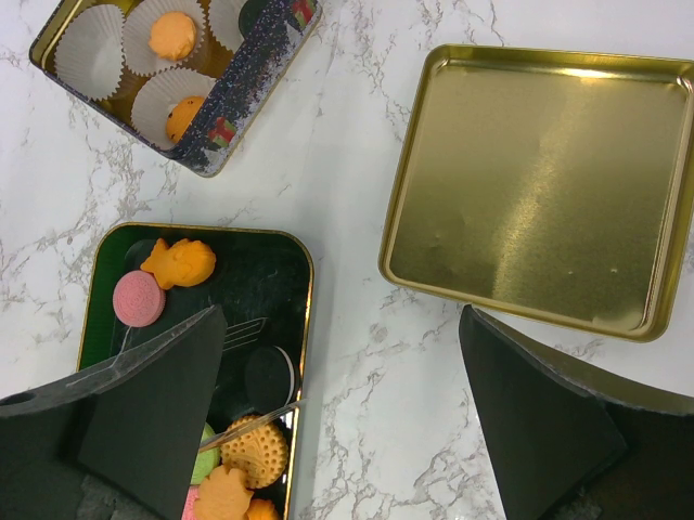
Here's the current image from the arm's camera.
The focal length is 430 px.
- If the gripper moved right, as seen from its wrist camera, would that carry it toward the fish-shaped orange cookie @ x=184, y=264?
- No.
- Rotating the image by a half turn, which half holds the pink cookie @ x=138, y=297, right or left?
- Right.
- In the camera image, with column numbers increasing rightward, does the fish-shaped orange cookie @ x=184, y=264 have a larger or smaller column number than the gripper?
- Smaller.
